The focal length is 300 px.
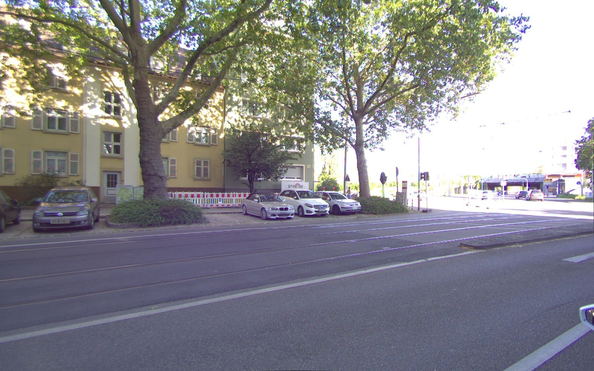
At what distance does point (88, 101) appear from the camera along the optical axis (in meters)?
22.4

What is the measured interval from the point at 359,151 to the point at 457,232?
13238 millimetres

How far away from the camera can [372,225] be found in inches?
471

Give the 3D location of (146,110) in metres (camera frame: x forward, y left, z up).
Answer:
(13.98, 7.00, 3.41)

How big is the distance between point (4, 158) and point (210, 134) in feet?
45.4

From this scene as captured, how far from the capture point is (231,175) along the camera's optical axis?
91.9ft

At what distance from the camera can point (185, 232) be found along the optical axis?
955 centimetres

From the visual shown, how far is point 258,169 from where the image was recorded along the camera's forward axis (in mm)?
25824

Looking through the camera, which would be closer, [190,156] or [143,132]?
[143,132]

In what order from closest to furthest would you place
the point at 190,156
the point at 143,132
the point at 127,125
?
the point at 143,132 → the point at 127,125 → the point at 190,156

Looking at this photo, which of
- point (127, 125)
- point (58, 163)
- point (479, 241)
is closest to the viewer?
point (479, 241)

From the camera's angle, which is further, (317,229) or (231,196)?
(231,196)

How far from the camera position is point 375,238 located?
8.67 meters

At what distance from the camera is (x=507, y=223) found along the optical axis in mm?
13114

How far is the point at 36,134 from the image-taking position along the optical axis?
822 inches

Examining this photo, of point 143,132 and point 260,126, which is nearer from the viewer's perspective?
point 143,132

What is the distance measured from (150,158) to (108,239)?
6.53m

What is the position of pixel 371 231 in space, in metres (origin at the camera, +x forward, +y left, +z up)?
(10.02, -2.38, -1.39)

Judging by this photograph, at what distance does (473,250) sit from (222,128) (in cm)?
2445

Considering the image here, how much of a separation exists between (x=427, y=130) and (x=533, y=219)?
10456 mm

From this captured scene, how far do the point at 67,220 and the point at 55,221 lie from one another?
352 mm

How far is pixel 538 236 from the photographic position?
9019mm

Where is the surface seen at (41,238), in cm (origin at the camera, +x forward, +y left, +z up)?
(870, 737, -138)
